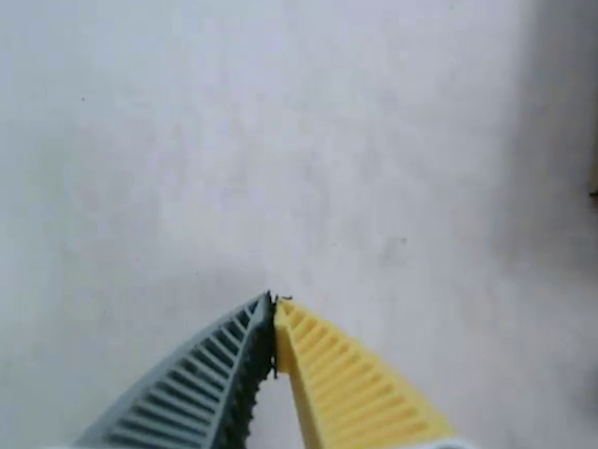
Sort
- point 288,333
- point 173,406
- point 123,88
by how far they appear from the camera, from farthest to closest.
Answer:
point 123,88 > point 288,333 > point 173,406

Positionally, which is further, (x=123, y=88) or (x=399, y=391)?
(x=123, y=88)

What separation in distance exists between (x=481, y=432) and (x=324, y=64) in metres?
0.137

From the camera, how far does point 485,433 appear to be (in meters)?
0.137

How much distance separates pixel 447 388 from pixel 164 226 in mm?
107

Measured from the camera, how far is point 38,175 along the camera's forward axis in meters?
0.179

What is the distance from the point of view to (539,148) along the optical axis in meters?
0.163

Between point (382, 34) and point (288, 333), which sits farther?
point (382, 34)

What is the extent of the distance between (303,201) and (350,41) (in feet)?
0.228

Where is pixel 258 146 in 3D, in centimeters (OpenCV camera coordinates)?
(-1.5, -2.9, 17.4)

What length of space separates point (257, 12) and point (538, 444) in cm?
18.2

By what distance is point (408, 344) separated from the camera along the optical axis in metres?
0.146

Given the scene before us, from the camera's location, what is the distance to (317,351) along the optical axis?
0.109 meters

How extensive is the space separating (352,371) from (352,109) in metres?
0.105

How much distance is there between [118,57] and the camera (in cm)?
19.4

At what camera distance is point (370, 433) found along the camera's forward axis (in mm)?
85

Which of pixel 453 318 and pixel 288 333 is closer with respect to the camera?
pixel 288 333

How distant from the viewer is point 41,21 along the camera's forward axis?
0.204 meters

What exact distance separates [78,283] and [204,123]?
0.073 m

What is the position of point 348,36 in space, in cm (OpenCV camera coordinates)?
(1.9, -7.4, 18.6)

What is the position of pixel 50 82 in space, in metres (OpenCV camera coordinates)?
(-0.101, -0.058, 0.193)

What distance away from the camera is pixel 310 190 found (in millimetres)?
166

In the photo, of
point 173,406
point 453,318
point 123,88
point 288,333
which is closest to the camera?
point 173,406
